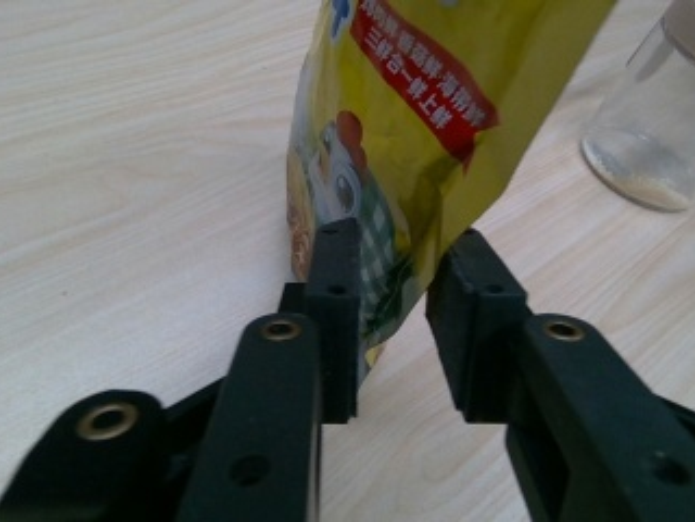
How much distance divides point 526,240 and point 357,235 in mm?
158

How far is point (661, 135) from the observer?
0.762 ft

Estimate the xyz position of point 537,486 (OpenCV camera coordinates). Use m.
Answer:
(0.028, 0.033, 0.069)

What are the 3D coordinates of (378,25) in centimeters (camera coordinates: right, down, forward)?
(0.6, -4.1, 8.2)

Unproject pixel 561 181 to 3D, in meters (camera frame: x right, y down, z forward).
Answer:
(0.120, -0.045, 0.261)

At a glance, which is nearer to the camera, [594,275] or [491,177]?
[491,177]

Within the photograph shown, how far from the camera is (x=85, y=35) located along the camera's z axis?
0.264m

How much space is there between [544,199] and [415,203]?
19.0cm

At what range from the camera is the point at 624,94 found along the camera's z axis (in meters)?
0.248

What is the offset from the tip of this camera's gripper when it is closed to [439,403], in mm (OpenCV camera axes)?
(21, 51, 65)

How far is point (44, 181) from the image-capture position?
0.669 ft

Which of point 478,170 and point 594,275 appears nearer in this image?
point 478,170

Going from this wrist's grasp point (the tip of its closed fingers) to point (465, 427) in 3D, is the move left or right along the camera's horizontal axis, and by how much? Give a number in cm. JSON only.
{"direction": "right", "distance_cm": 3.0}

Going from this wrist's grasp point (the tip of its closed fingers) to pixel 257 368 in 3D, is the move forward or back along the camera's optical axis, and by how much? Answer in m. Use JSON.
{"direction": "back", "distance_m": 0.045}

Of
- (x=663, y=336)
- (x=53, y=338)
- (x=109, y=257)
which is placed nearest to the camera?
(x=53, y=338)

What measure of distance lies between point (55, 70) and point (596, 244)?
29.1cm

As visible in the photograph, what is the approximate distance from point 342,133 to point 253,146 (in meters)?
0.145

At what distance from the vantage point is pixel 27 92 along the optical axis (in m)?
0.232

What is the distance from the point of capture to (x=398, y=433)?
0.547 feet

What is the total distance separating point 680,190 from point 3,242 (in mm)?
318

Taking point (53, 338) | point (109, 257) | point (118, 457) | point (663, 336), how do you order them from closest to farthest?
point (118, 457) → point (53, 338) → point (109, 257) → point (663, 336)

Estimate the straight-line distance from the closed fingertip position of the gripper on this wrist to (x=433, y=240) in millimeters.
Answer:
26

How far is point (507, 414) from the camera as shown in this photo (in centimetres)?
8.4

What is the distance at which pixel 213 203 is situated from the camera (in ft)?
0.696

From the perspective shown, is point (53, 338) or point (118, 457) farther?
point (53, 338)

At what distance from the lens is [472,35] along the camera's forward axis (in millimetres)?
65

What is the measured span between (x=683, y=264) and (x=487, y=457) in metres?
0.161
